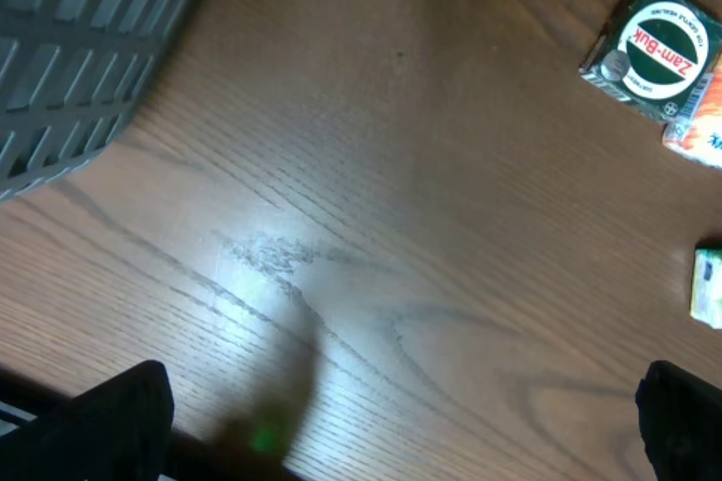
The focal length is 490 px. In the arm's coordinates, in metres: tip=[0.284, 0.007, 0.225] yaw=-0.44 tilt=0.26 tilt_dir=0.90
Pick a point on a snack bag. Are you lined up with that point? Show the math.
Snack bag: pixel (719, 134)
Going straight down, the gripper lands at: (377, 199)
Error right in the image ≈ 0.209 m
Error up in the image ≈ 0.046 m
Image right, in the arm's axes = (cos(yaw), sin(yaw)) = (cos(-0.44), sin(-0.44)) = (0.905, -0.426)
Image up, in the arm's axes = (-sin(yaw), cos(yaw)) = (0.426, 0.905)
Move = error right × image right + error up × image up = 0.209 × (0.905, -0.426) + 0.046 × (0.426, 0.905) = (0.209, -0.047) m
Target = tip + move = (0.284, 0.007) + (0.209, -0.047) = (0.493, -0.040) m
Distance to move = √(0.209² + (-0.047)²) = 0.214 m
Lined up (within 0.02 m)? 0.214 ≥ 0.02, so no
